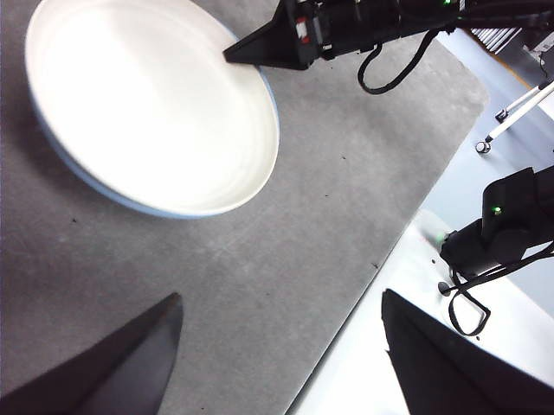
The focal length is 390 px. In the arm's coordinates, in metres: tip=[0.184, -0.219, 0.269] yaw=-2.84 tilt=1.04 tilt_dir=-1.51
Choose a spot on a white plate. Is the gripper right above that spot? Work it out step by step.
White plate: at (166, 125)
Where the gripper would land: below the image
Offset right in the image ≈ -0.051 m
Offset up in the image ≈ 0.220 m
Image right, in the arm's axes = (cos(yaw), sin(yaw)) = (cos(-2.84), sin(-2.84)) = (-0.955, -0.297)
Image up, in the arm's axes = (-sin(yaw), cos(yaw)) = (0.297, -0.955)
Move = offset right × image right + offset up × image up = -0.051 × (-0.955, -0.297) + 0.220 × (0.297, -0.955) = (0.114, -0.195) m
New position = tip + move = (0.184, -0.219) + (0.114, -0.195) = (0.298, -0.414) m
Distance to move = √(0.114² + (-0.195)²) = 0.226 m
Lined up (within 0.02 m)? 0.226 ≥ 0.02, so no
